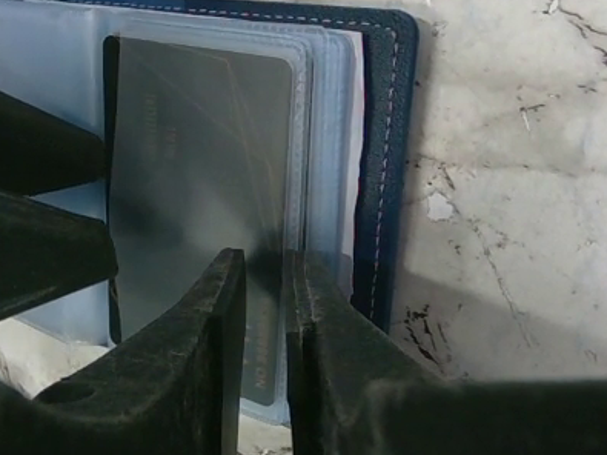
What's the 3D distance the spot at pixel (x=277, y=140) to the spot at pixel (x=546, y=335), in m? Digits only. 0.069
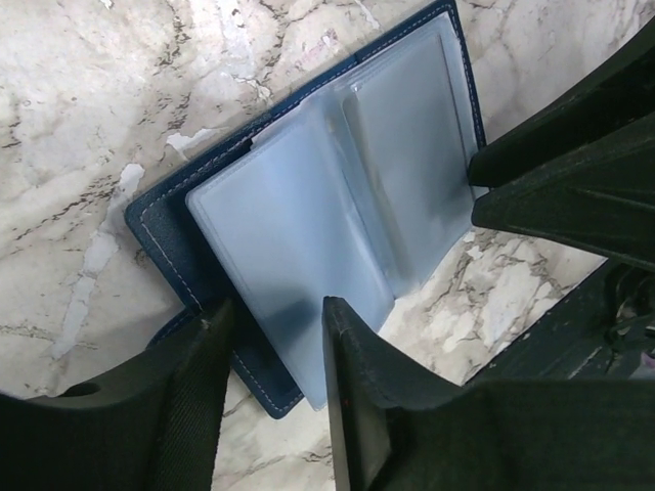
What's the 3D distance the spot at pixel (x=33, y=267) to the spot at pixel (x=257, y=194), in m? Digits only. 0.068
